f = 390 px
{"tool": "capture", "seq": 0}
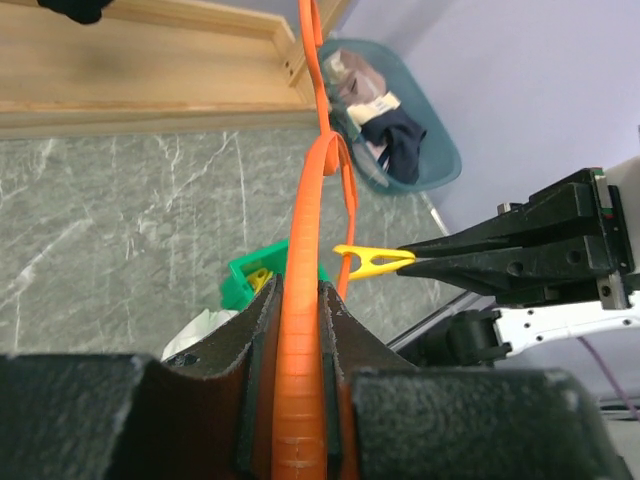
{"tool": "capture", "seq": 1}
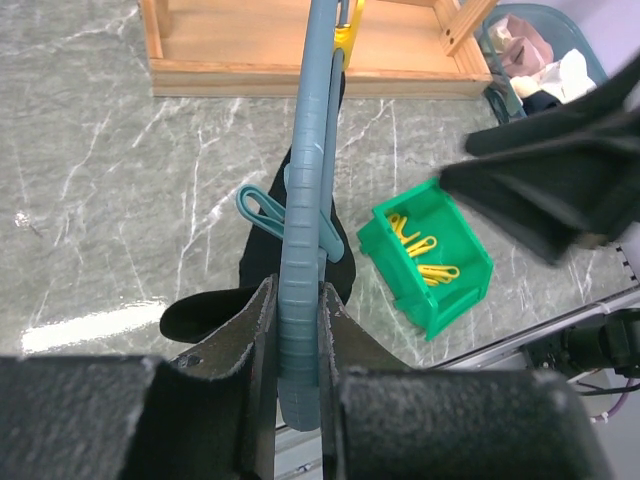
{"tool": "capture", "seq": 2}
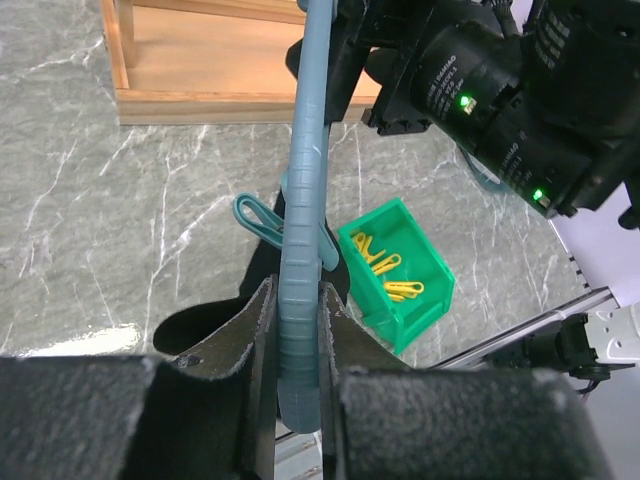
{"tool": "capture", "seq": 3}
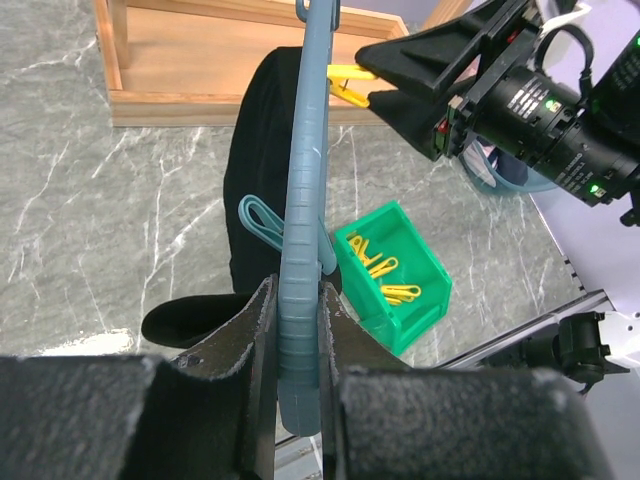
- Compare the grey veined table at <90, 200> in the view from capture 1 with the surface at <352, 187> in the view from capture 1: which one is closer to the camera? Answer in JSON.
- {"estimate": "grey veined table at <90, 200> in the view from capture 1"}
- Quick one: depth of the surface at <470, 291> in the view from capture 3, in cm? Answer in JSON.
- {"estimate_cm": 65.6}
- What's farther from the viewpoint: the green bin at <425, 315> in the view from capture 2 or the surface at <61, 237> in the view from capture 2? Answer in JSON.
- {"estimate": "green bin at <425, 315> in the view from capture 2"}
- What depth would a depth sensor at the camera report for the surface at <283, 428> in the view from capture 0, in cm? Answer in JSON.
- {"estimate_cm": 9.4}
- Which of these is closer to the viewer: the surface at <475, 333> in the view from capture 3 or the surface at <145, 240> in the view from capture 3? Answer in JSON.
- {"estimate": "surface at <145, 240> in the view from capture 3"}
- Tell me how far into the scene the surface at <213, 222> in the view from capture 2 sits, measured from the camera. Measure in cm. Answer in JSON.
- {"estimate_cm": 52.6}
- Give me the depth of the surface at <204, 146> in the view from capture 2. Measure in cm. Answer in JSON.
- {"estimate_cm": 56.4}
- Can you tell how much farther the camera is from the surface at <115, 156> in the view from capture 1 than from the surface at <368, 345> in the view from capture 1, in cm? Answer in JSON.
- {"estimate_cm": 39.0}
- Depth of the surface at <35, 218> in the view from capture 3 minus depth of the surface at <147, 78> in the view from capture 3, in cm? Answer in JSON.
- {"estimate_cm": -12.3}
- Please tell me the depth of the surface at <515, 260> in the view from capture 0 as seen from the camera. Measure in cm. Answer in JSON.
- {"estimate_cm": 23.6}
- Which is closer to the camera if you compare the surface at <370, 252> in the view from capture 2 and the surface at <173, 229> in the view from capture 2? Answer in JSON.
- {"estimate": "surface at <173, 229> in the view from capture 2"}
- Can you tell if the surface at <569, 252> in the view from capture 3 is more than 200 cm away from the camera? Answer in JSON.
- {"estimate": false}
